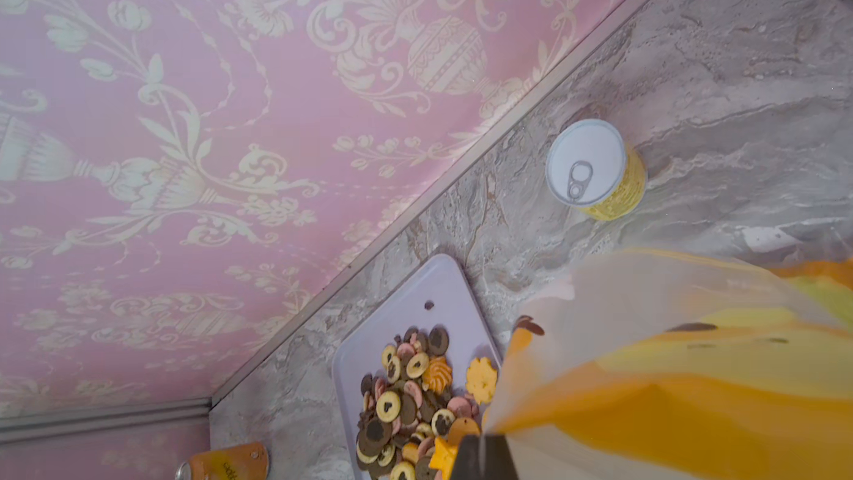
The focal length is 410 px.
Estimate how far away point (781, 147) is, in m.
0.33
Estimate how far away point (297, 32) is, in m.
0.35
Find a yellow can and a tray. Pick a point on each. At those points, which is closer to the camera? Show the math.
Yellow can: at (596, 172), depth ≈ 35.7 cm
Tray: at (437, 284), depth ≈ 52.3 cm
Comparison: 35.7 < 52.3
Answer: yellow can
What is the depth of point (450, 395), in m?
0.47
